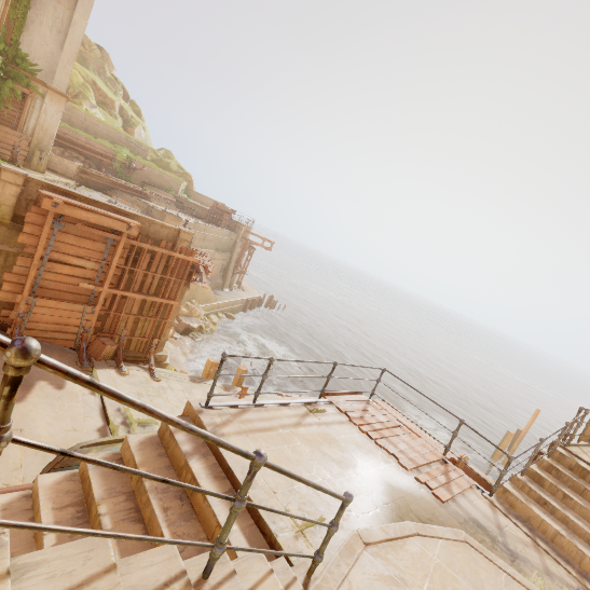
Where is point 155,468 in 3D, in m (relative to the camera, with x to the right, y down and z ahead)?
(-1.90, 2.38, 4.83)

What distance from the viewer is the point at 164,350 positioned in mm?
14963

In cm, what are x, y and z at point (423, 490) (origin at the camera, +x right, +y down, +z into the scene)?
(233, 352, 619)

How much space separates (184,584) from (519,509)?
7.32m

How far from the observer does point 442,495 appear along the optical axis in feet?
20.2

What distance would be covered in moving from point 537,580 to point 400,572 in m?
2.44

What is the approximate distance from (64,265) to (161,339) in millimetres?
4377

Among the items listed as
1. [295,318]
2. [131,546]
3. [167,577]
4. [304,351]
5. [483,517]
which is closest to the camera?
[167,577]

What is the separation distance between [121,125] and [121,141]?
343 inches

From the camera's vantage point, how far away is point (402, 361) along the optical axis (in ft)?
167

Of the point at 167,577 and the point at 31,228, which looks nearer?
the point at 167,577

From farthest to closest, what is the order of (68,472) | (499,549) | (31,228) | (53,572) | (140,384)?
(140,384), (31,228), (499,549), (68,472), (53,572)

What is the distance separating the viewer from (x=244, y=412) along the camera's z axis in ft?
20.5

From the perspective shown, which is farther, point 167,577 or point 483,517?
point 483,517

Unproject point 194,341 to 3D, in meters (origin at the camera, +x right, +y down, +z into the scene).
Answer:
(-6.92, 3.23, 24.29)

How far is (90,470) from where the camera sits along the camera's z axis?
471 centimetres

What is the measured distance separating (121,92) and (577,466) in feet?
154

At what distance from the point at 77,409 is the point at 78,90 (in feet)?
98.0

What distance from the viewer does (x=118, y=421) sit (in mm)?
9865

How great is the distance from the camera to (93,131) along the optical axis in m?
26.7

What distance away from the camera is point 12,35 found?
16.7 m

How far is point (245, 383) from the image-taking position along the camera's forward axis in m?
23.0
